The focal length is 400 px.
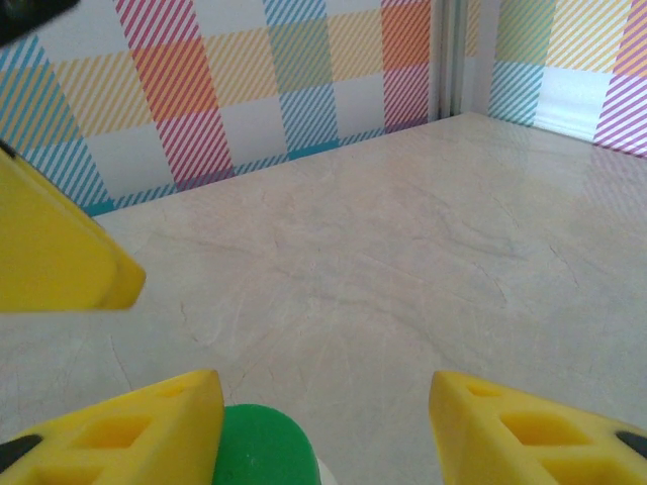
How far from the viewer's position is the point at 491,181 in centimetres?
42.6

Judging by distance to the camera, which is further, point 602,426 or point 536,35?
point 536,35

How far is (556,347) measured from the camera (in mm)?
236

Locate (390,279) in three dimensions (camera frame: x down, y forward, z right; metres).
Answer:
(0.028, 0.309, 0.056)

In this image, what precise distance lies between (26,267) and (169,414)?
47mm

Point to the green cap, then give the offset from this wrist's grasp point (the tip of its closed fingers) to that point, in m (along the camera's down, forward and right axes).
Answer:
(257,451), offset (0.013, -0.001, -0.016)

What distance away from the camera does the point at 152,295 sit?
329 millimetres

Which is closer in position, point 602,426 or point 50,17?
point 602,426

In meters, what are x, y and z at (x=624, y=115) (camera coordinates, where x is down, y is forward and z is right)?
(-0.143, 0.440, 0.341)

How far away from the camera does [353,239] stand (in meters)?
0.362

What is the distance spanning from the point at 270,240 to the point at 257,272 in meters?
0.049

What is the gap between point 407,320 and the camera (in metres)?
0.269

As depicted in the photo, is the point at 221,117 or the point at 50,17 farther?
the point at 221,117

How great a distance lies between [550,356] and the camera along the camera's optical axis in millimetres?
232

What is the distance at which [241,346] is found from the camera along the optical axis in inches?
10.60

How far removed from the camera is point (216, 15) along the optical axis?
494mm

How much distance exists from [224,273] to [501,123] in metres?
0.458

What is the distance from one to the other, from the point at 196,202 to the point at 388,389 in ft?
1.088
